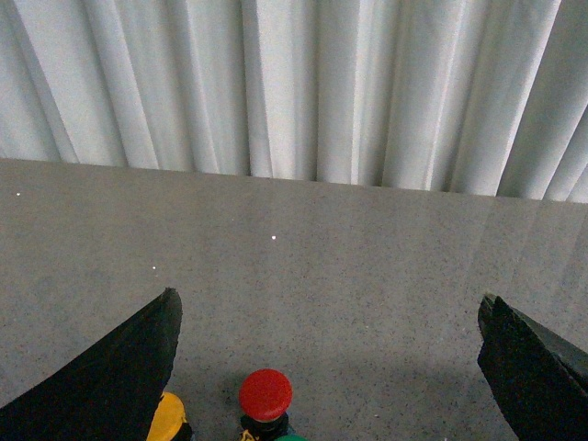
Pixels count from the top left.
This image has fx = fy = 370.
Please estimate how far point 387,359 lies from the red button @ 266,395.
=> 16.3cm
What's the distance from my viewpoint to point 259,192?
=> 70.6cm
In three-dimensional space, how far apart are point 78,164 and point 353,27?
=> 64.0cm
